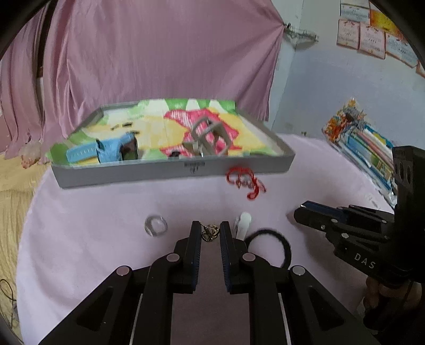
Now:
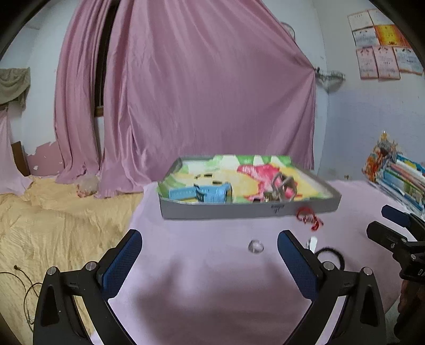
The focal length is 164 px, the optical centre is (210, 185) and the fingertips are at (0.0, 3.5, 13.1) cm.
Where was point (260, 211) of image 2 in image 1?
[170, 171]
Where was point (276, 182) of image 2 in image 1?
[199, 130]
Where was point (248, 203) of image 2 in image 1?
[152, 160]
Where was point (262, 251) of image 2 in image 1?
[165, 233]
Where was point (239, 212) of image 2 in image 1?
[142, 174]
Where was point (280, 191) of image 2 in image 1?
[202, 142]
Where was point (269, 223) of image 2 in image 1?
[184, 187]
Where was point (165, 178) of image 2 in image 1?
[71, 135]
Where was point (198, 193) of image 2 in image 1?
[96, 151]
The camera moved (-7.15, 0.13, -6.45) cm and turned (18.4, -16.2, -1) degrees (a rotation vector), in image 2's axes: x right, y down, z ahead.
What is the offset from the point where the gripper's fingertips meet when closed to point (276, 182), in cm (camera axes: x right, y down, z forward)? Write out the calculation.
Match in image 1: (199, 130)
Lens distortion: too large to triangulate
Depth by eye ≈ 27.5 cm
Right of the camera ≈ 11.9 cm
Down from the camera ≈ -0.5 cm
From the fingertips = (right, down, depth) − fingertips = (11.9, -0.5, 27.5) − (0.0, 3.5, 13.1) = (11.9, -4.0, 14.4) cm
Is that point where the fingertips would close? no
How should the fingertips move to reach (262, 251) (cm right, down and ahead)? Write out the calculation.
Match in image 1: (165, 233)
Lens distortion: too large to triangulate
Depth by eye ≈ 18.8 cm
Right of the camera ≈ 6.6 cm
Down from the camera ≈ 8.5 cm
From the fingertips = (right, down, depth) − fingertips = (6.6, 8.5, 18.8) − (0.0, 3.5, 13.1) = (6.6, 5.0, 5.7) cm
Is that point where the fingertips would close? no
